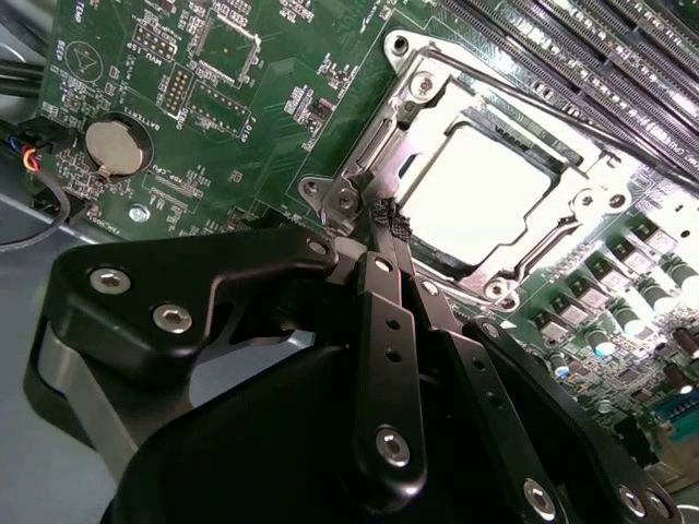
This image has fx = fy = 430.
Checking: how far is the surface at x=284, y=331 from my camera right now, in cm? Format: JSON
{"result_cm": 10.8}
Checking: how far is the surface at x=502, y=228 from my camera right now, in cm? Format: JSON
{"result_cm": 15.4}
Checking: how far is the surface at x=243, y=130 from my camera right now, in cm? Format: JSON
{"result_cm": 14.9}
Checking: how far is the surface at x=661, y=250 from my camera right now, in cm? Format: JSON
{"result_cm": 15.6}
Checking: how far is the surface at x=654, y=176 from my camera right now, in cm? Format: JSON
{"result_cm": 14.8}
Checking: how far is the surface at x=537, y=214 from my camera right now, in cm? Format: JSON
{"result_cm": 15.1}
